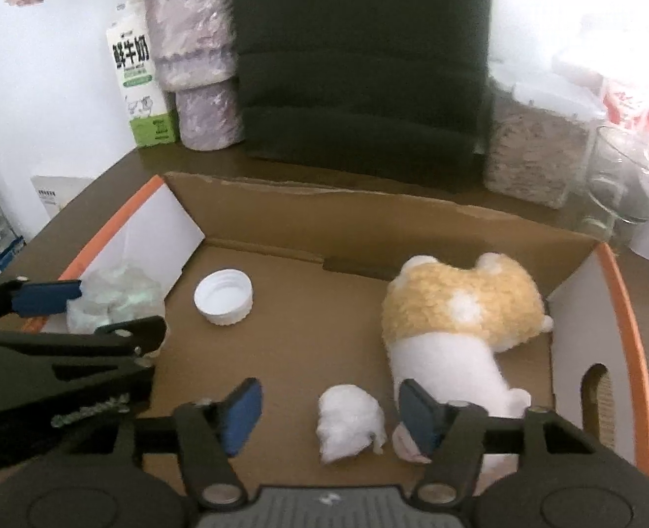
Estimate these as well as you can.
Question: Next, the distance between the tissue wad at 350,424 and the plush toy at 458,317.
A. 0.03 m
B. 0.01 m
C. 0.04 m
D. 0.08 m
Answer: D. 0.08 m

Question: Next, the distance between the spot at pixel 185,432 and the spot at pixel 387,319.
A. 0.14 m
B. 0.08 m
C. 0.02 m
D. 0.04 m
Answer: A. 0.14 m

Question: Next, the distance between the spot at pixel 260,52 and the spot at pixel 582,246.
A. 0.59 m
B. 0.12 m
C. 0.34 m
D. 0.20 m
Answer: C. 0.34 m

